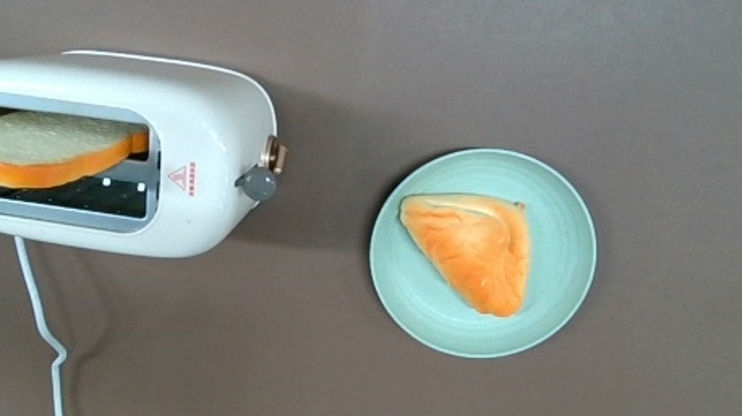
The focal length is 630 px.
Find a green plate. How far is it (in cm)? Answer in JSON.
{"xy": [415, 295], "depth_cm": 59.2}
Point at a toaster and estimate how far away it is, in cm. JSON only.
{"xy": [174, 198], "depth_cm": 43.3}
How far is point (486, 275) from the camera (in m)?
0.540
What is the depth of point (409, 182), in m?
0.554
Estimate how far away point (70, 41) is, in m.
0.580
